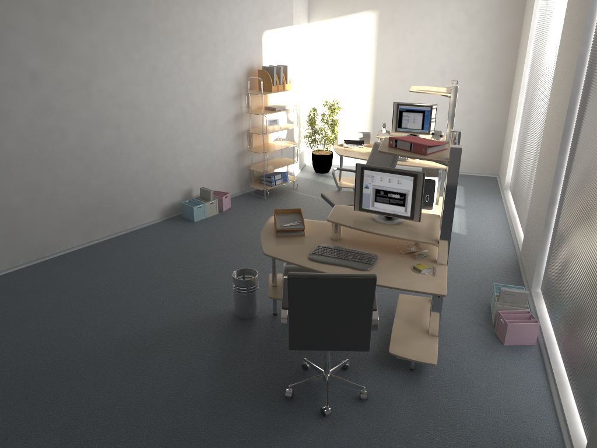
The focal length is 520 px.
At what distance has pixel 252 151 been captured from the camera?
22.2 feet

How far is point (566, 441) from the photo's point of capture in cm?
306

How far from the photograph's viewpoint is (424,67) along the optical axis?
7.53 m

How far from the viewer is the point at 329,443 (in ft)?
10.1

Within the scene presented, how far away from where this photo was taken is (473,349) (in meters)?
3.91

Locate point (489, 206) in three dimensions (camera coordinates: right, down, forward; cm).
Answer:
(246, -22, 667)

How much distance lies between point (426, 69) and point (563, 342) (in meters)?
4.95

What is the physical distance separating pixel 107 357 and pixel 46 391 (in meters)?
0.46

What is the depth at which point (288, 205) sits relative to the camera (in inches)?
265

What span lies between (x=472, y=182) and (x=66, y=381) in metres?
6.02

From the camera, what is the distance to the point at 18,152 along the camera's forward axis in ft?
15.9

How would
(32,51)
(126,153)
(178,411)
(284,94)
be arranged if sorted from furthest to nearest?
(284,94) → (126,153) → (32,51) → (178,411)

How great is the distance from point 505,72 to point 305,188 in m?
3.25

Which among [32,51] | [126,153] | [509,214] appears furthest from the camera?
[509,214]

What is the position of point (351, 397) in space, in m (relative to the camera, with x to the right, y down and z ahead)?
(0.35, 1.15, 3.43)

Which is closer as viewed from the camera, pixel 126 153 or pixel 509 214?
pixel 126 153

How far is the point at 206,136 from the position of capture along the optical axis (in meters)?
6.43

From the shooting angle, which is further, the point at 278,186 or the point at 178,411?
the point at 278,186

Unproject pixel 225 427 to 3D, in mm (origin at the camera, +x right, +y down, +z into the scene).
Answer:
(-451, 1254, 3190)

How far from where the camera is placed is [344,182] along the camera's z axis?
6.68m

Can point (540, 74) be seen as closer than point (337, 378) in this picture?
No

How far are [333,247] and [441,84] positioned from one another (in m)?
4.72

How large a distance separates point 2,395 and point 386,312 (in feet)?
9.50
